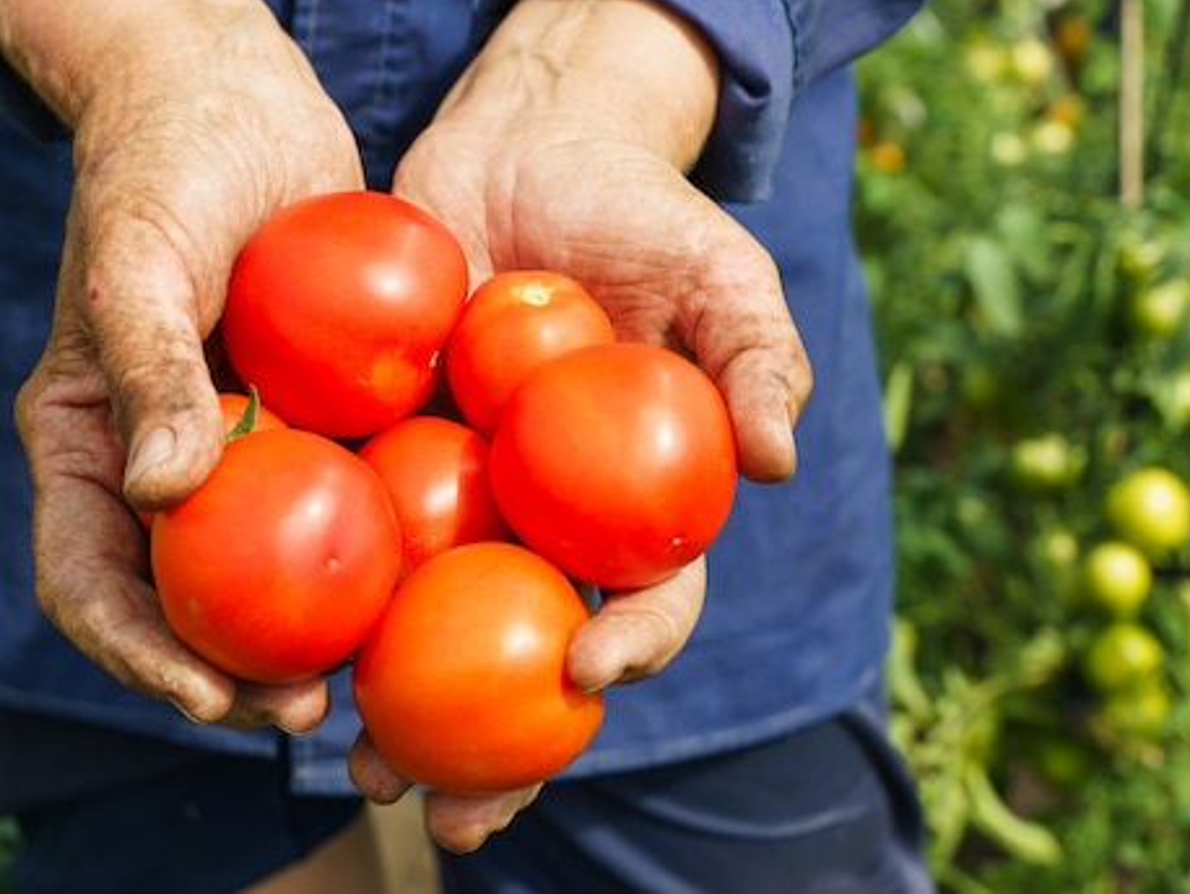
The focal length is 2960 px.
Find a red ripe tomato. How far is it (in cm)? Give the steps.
Position in the image: (476, 674)
Opposite edges: (455, 791), (500, 544)
Size in the image = sqrt((500 - 455)**2 + (791 - 544)**2) = 251 px
Real size ~ 6.3 cm
Distance from the camera = focal length * real size / size in the image = 2960 * 6.3 / 251 = 74.3 cm
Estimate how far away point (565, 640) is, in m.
0.751
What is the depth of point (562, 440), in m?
0.758
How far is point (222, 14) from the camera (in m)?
0.819
